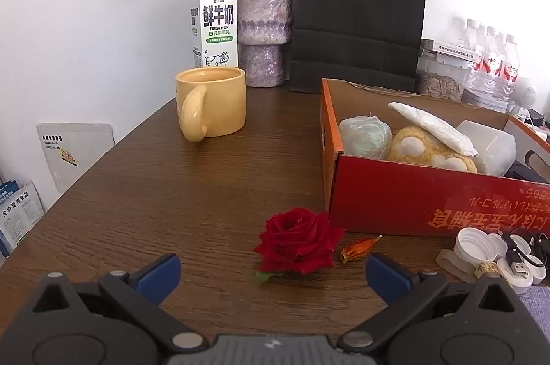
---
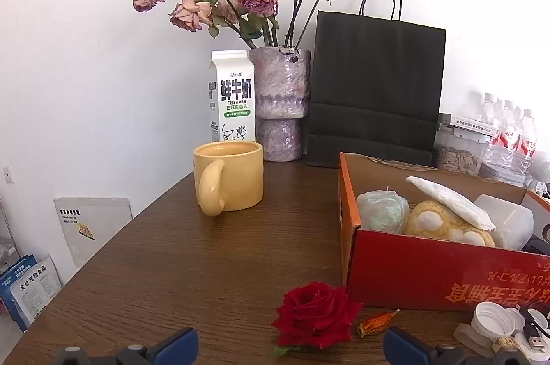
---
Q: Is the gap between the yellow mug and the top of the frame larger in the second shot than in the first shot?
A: yes
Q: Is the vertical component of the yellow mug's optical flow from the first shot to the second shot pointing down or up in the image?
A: down
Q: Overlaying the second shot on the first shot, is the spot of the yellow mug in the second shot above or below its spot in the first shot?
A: below
